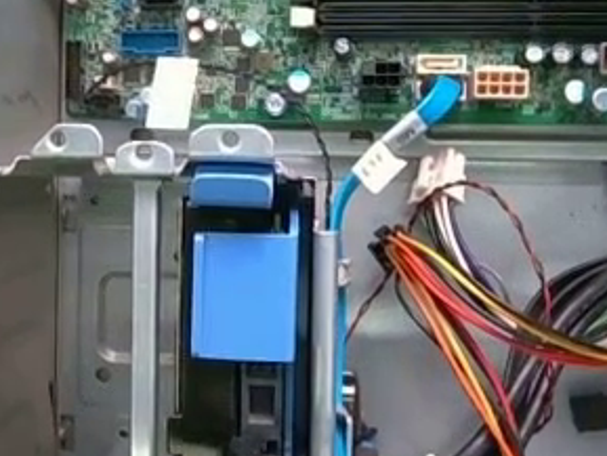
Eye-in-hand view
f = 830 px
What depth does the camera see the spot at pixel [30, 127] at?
The depth is 11.0 in.
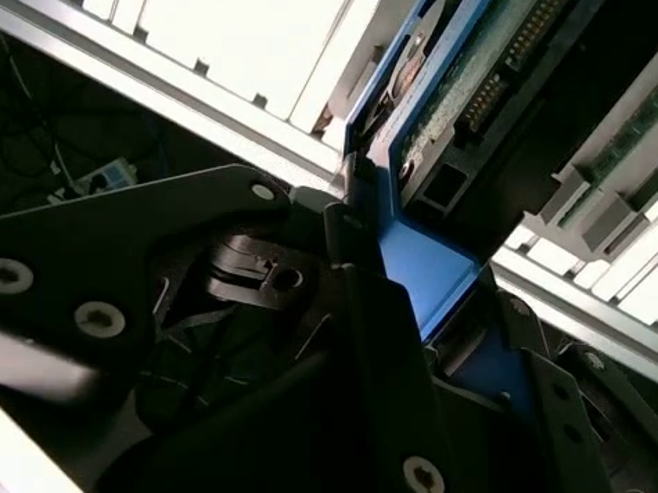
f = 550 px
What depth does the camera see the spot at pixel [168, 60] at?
The depth is 13.1 in.
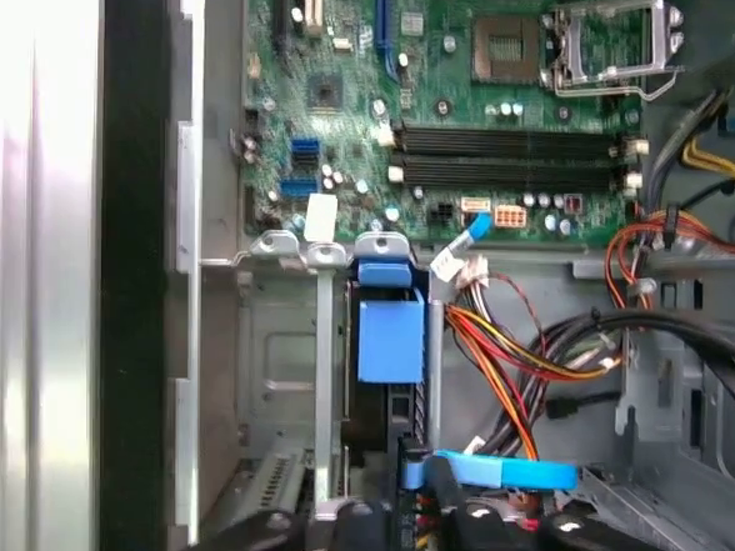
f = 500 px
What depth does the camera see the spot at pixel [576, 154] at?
The depth is 11.8 in.
